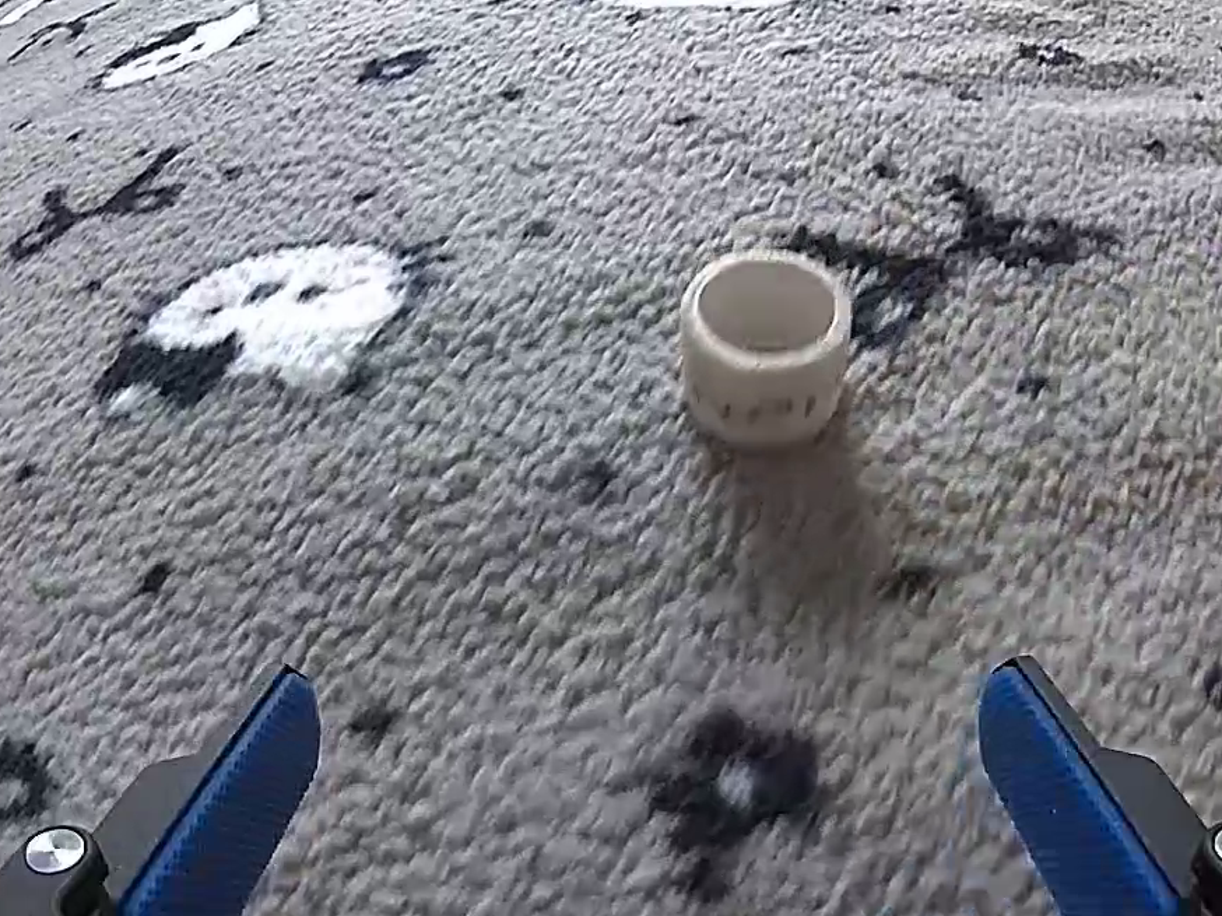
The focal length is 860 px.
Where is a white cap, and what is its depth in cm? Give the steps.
Position in the image: (765, 318)
Endpoints: (766, 251), (766, 448)
Span in pixels = 448 - 251 = 197 px
Physical span ≈ 4.1 cm
Distance = focal length * physical span / span in pixels = 860 * 4.1 / 197 = 17.9 cm
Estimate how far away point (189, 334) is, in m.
0.211
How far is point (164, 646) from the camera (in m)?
0.152
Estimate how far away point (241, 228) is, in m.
0.241
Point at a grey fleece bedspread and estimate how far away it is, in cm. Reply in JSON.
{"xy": [206, 305], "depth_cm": 21.9}
